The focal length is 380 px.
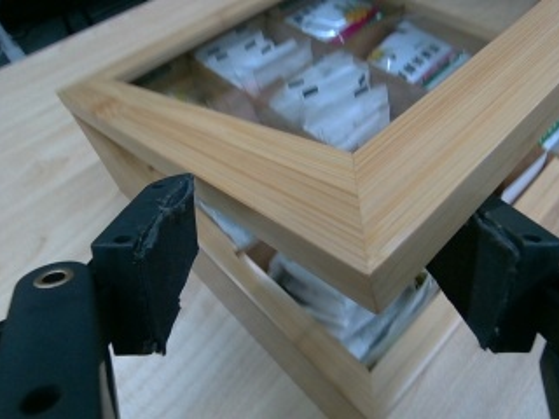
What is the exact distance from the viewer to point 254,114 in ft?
0.70

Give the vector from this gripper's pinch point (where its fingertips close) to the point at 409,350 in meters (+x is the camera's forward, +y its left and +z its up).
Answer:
(0.020, -0.034, -0.047)

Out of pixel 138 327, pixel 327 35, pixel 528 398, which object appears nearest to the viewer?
pixel 138 327

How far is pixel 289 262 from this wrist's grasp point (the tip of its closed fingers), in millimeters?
65

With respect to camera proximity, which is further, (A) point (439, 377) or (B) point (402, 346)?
(A) point (439, 377)

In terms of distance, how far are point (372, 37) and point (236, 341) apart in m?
0.21

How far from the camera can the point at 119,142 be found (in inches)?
7.18

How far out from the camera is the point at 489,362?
0.19 metres

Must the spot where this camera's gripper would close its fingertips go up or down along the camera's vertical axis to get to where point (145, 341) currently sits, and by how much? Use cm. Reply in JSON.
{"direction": "down", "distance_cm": 2.5}

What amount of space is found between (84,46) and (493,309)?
0.47m

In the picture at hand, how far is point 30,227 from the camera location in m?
0.27

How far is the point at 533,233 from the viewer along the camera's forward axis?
7.3 centimetres

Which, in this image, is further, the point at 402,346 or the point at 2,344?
the point at 402,346

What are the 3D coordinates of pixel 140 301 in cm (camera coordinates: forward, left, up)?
(7.5, 2.7, -1.8)

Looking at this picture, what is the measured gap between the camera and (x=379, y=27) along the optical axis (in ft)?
0.85

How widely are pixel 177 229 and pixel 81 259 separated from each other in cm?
19.4

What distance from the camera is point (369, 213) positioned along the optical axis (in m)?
0.08

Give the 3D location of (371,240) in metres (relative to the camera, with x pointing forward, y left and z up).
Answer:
(0.078, -0.019, -0.006)

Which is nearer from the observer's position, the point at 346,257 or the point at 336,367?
the point at 346,257

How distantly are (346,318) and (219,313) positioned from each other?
91 mm

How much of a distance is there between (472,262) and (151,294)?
7.0 cm

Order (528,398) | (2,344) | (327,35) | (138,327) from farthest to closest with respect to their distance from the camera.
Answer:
(327,35), (528,398), (138,327), (2,344)

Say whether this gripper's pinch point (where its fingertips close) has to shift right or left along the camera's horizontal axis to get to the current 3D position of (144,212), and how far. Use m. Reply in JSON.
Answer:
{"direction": "left", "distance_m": 0.042}

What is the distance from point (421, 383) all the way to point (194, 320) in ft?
0.41

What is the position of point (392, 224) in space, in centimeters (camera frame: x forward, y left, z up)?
(7.9, -2.4, -0.3)

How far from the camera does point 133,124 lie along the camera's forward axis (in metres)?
0.17

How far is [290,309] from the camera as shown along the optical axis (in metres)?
0.14
